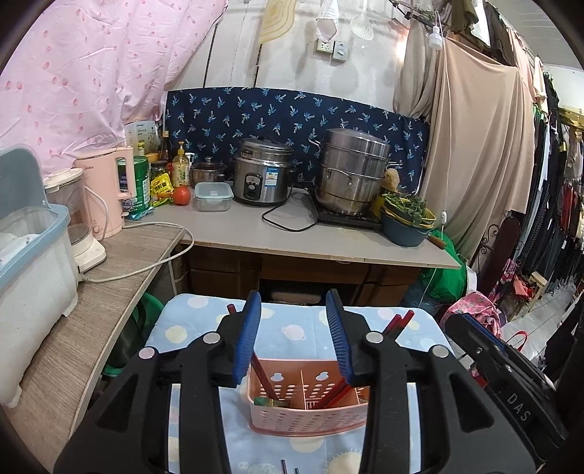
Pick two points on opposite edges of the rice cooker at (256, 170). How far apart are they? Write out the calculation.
Actual span: about 24.8 cm
Opposite edges: (234, 169), (294, 172)
Span in pixels = sqrt((294 - 234)^2 + (172 - 169)^2) = 60 px
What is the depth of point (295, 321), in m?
0.464
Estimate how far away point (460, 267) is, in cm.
75.0
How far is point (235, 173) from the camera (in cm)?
88.3
